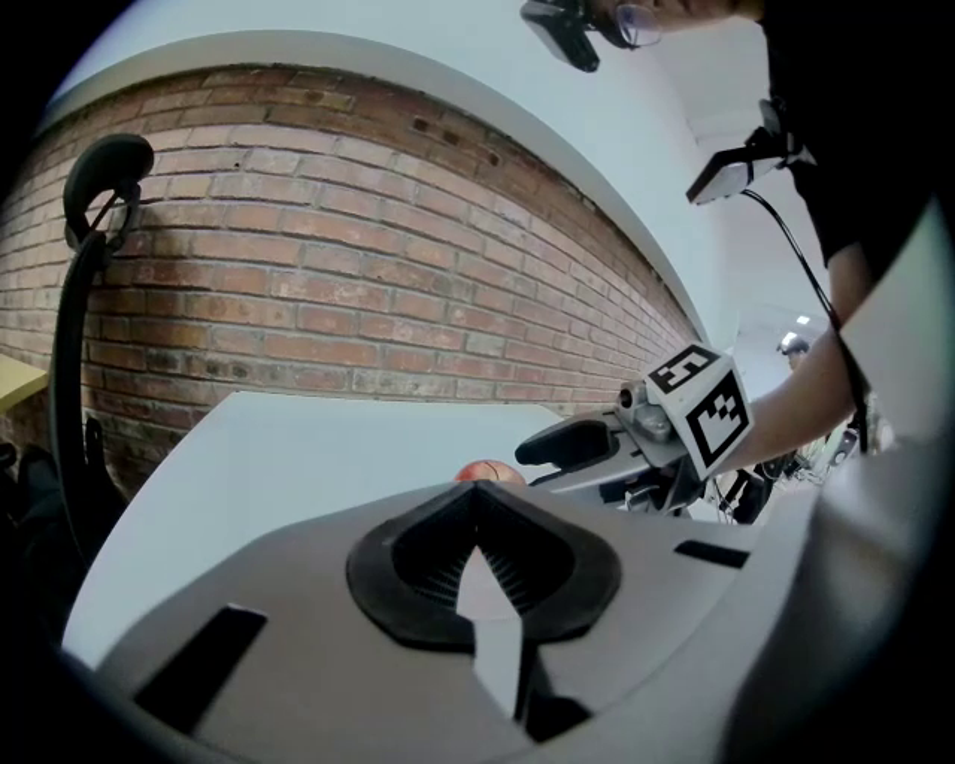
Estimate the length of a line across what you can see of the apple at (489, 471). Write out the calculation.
True size ≈ 5.5 cm
Endpoints: (462, 469), (520, 474)
Apparent size = √((520 − 462)² + (474 − 469)²) = 58 px
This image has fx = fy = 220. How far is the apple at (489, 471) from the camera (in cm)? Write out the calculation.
Distance from the camera = focal length × true size ÷ apparent size = 220 × 5.5 ÷ 58 = 20.9 cm
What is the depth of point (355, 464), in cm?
27.0
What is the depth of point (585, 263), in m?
0.662
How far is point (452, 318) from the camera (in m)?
0.507
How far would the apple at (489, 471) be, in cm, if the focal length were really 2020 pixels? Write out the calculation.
Distance from the camera = focal length × true size ÷ apparent size = 2020 × 5.5 ÷ 58 = 191.6 cm
